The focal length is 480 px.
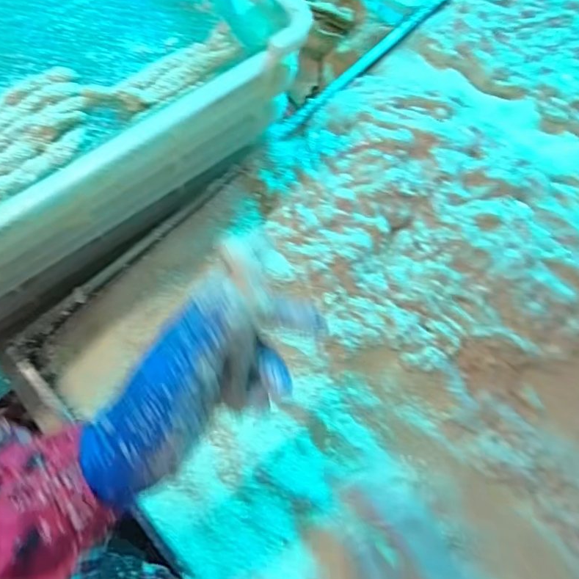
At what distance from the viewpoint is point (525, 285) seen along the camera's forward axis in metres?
0.509

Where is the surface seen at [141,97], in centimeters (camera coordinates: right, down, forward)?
(-13.0, -17.0, 38.6)

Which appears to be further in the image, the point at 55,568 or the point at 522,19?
the point at 522,19

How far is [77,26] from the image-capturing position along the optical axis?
0.399 m

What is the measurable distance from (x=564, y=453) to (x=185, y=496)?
34.9cm

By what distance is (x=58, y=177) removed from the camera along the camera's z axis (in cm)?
33.4

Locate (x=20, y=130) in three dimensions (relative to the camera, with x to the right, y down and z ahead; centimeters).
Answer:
(-22.9, -13.5, 35.8)

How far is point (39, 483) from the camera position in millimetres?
236

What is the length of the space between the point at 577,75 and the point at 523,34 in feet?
0.253

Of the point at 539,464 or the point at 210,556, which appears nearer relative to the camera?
the point at 210,556

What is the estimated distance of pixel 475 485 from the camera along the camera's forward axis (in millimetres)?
510

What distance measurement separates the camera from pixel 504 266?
0.506 m

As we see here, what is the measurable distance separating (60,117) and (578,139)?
551mm

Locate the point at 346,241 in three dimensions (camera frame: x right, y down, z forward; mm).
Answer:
(53, -53, 505)

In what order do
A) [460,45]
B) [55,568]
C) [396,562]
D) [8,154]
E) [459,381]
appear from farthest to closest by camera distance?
[460,45] → [459,381] → [396,562] → [8,154] → [55,568]

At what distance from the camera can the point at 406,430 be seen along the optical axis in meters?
0.513

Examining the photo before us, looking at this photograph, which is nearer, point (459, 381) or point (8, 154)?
point (8, 154)

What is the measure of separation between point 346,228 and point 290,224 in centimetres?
5.7

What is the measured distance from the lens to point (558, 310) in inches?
20.18

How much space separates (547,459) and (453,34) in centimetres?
47.8

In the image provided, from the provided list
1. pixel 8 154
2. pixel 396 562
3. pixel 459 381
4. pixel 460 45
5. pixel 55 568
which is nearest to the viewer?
pixel 55 568

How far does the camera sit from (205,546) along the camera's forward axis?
17.23 inches

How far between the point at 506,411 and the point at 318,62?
1.473ft
